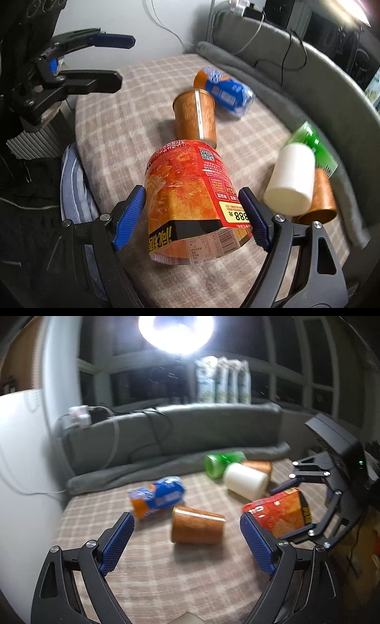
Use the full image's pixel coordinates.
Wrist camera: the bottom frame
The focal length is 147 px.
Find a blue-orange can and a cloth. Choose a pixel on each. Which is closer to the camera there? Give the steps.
Blue-orange can: pixel (157, 496), depth ≈ 29.8 cm
Cloth: pixel (166, 572), depth ≈ 20.2 cm
Depths: 20.2 < 29.8
Answer: cloth
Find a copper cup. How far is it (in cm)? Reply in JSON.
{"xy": [197, 524], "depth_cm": 22.3}
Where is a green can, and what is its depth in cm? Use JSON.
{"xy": [223, 463], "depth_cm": 40.4}
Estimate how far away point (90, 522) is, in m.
0.293
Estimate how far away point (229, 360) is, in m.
0.521
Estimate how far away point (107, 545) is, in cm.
7.0
